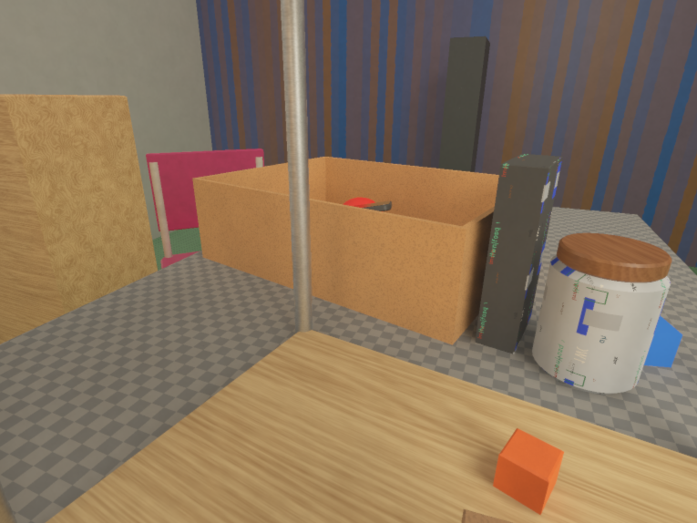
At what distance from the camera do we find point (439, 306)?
401 millimetres

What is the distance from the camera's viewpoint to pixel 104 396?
33.0cm

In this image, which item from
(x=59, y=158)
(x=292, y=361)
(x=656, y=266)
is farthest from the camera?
(x=59, y=158)

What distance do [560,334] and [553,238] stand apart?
43.7 cm

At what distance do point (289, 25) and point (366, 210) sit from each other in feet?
0.59

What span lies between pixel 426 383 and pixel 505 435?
72mm

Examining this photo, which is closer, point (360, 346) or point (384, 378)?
point (384, 378)

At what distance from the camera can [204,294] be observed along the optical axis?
50.3 cm

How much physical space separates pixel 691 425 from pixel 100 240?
1099 millimetres

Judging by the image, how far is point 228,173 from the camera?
616 millimetres

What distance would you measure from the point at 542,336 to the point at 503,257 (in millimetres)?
77

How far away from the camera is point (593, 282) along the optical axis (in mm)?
309

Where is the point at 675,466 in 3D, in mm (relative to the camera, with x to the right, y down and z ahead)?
(211, 132, 264)

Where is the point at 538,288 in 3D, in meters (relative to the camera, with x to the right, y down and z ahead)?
(0.247, 0.035, 0.529)

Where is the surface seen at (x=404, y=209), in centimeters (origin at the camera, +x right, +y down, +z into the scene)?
(9.9, -9.3, 72.7)

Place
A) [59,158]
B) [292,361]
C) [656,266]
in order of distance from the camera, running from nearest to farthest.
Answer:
[656,266] → [292,361] → [59,158]

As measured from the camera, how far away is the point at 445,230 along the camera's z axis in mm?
373

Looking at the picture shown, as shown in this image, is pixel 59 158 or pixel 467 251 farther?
pixel 59 158

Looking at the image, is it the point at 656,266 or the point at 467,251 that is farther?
the point at 467,251

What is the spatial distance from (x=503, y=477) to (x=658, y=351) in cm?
23.4

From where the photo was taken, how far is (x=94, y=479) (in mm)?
259

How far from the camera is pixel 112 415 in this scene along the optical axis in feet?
1.02

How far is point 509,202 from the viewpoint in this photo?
349 mm
